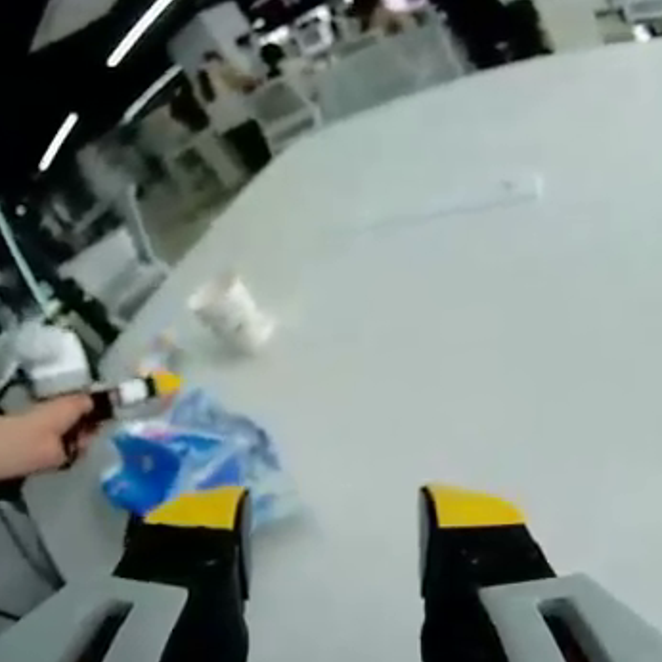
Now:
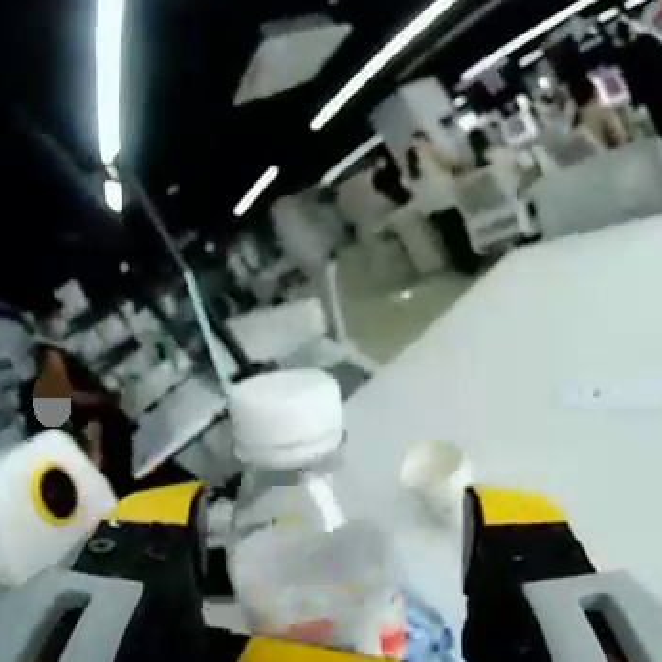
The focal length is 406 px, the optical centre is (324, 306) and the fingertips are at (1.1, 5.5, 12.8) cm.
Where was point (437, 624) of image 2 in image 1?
[251, 429]
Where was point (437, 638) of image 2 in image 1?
[254, 441]
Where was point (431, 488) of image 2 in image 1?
[215, 308]
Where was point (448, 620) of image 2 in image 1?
[260, 423]
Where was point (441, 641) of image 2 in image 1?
[258, 443]
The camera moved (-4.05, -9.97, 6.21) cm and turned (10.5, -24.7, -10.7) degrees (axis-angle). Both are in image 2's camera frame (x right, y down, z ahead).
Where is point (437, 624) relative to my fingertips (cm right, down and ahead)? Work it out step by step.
Same point in image 1: (251, 429)
Lens distortion: too large to triangulate
Estimated depth ~ 25.7 cm
Right of the camera ~ 9.6 cm
Down from the camera ~ 27.2 cm
Offset = (right, down, depth) - fingertips = (9.6, 27.2, 25.7) - (1.1, 5.5, 12.8) = (8.5, 21.7, 12.9) cm
Between the fingers? no
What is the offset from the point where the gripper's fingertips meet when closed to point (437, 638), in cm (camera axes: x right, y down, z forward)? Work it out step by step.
Same point in image 1: (254, 441)
Lens distortion: too large to triangulate
Estimated depth ~ 24.3 cm
Right of the camera ~ 9.4 cm
Down from the camera ~ 27.6 cm
Offset = (right, down, depth) - fingertips = (9.4, 27.6, 24.3) - (1.1, 5.5, 12.8) = (8.3, 22.1, 11.5) cm
Between the fingers? no
